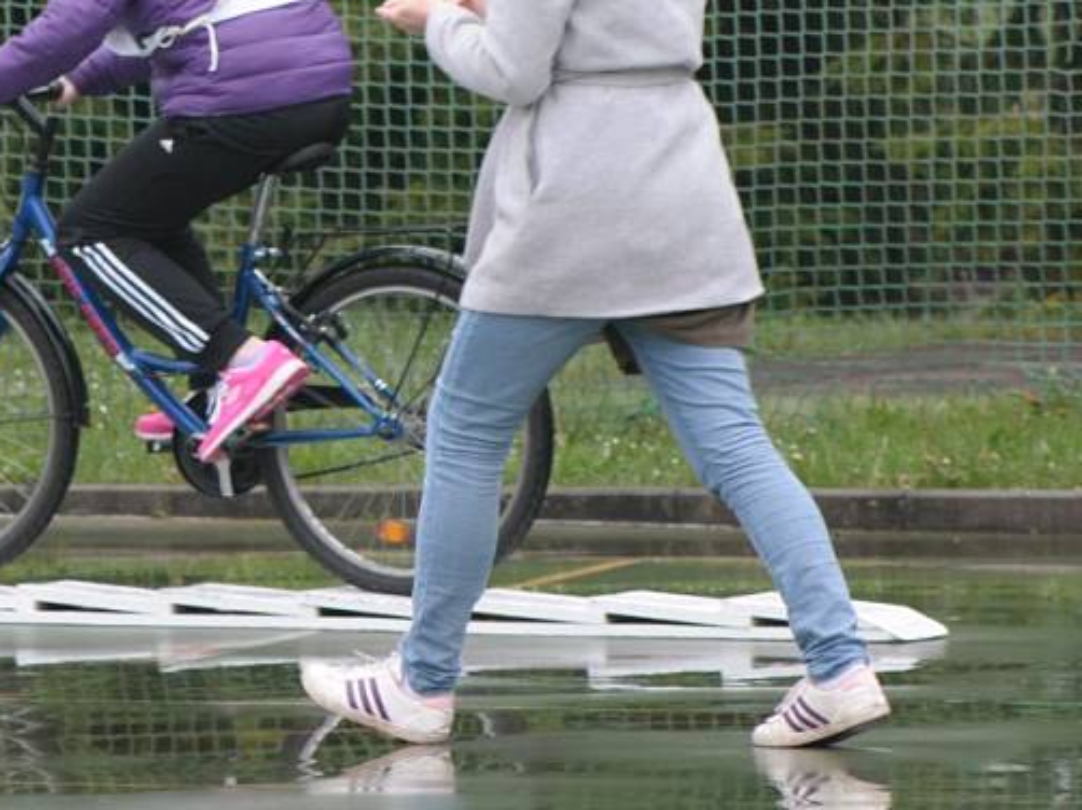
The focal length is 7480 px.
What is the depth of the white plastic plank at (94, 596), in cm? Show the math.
Edge pixels: (20, 594), (167, 601)
Physical size ≈ 34.0 cm
Apparent size = √((167 − 20)² + (601 − 594)²) = 147 px
Depth = focal length × physical size / apparent size = 7480 × 34.0 / 147 = 1730.1 cm
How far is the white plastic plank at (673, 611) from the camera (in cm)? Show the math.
Edge pixels: (596, 604), (750, 615)
Physical size ≈ 33.7 cm
Apparent size = √((750 − 596)² + (615 − 604)²) = 154 px
Depth = focal length × physical size / apparent size = 7480 × 33.7 / 154 = 1636.9 cm
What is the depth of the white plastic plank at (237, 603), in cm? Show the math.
Edge pixels: (166, 597), (304, 603)
Physical size ≈ 31.4 cm
Apparent size = √((304 − 166)² + (603 − 597)²) = 138 px
Depth = focal length × physical size / apparent size = 7480 × 31.4 / 138 = 1702.0 cm
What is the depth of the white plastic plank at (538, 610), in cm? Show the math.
Edge pixels: (473, 607), (603, 614)
Physical size ≈ 28.7 cm
Apparent size = √((603 − 473)² + (614 − 607)²) = 130 px
Depth = focal length × physical size / apparent size = 7480 × 28.7 / 130 = 1651.4 cm
